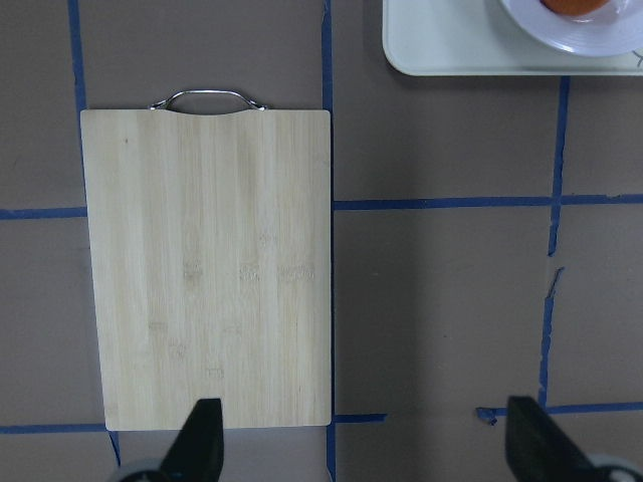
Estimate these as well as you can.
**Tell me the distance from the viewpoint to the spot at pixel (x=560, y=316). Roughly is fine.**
508 mm

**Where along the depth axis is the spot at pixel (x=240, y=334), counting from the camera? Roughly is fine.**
487 mm

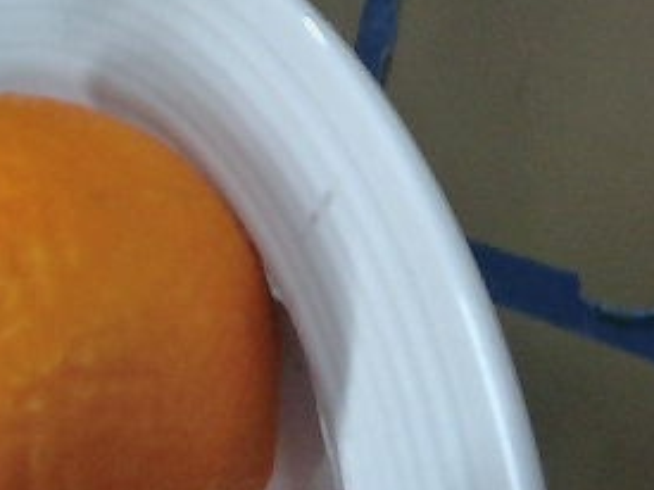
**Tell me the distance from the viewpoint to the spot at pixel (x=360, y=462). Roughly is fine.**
136 mm

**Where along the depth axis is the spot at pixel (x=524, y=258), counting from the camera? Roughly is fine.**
202 mm

